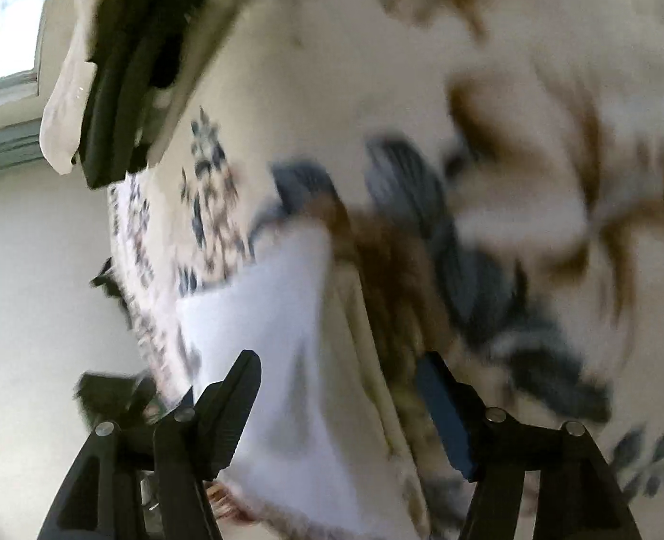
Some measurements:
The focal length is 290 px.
distance the spot at [536, 100] and the spot at [378, 341]
Answer in centimetres.
Answer:
13.6 cm
From this vantage point, how far off is the spot at [187, 260] in centimetres?
Answer:
I'd estimate 30.6 cm.
How far apart are the spot at [187, 260] and the spot at [507, 127] in real space, point to point in centimetres?
Answer:
That's roughly 32.1 cm.
What distance is there between the spot at [406, 58] and the spot at [517, 236] in centimetres?
Answer:
About 9.5 cm.
Looking at this photo, what's the depth of the spot at [536, 100] in centimetres?
Answer:
The depth is 7.8 cm.
